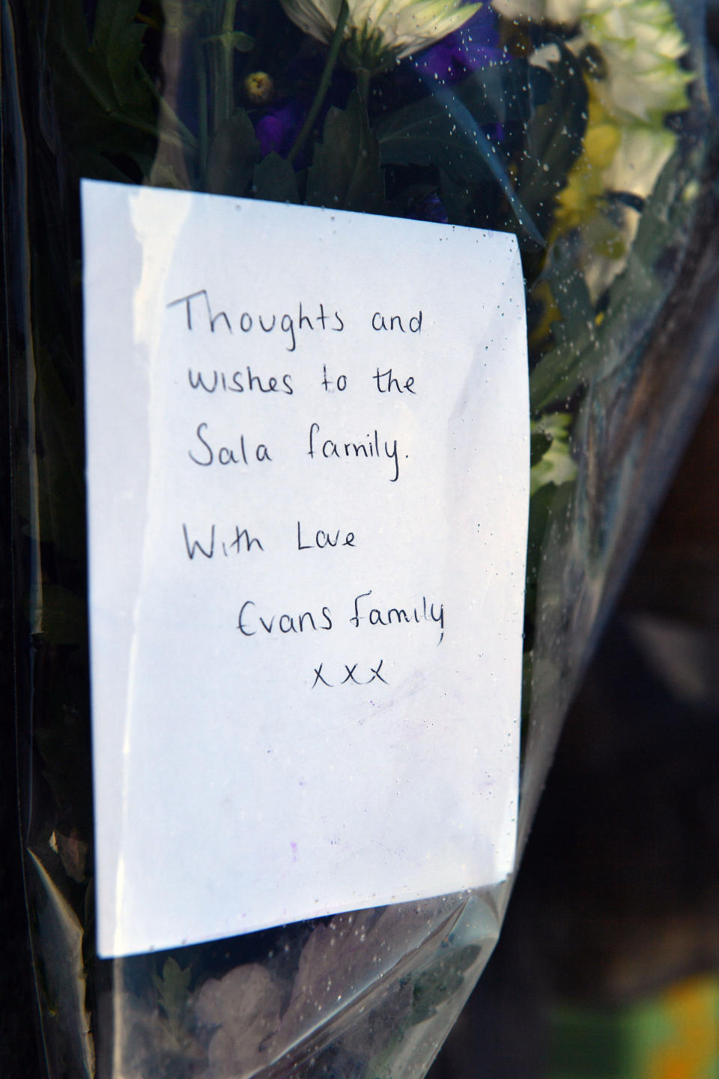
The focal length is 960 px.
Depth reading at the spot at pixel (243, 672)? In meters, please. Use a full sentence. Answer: The distance from the camera to the spot at pixel (243, 672) is 0.163 metres.
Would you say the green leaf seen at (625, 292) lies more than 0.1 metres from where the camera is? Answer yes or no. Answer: yes
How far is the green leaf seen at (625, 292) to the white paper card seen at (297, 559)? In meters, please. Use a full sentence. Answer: In the real scene, the green leaf seen at (625, 292) and the white paper card seen at (297, 559) are separated by 0.104 metres, point to point.
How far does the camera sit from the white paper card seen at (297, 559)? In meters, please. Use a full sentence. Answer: The z-distance from the camera to the white paper card seen at (297, 559) is 0.166 metres.
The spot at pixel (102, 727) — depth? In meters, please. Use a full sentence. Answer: Along the camera's viewing axis, the spot at pixel (102, 727) is 0.154 metres out.
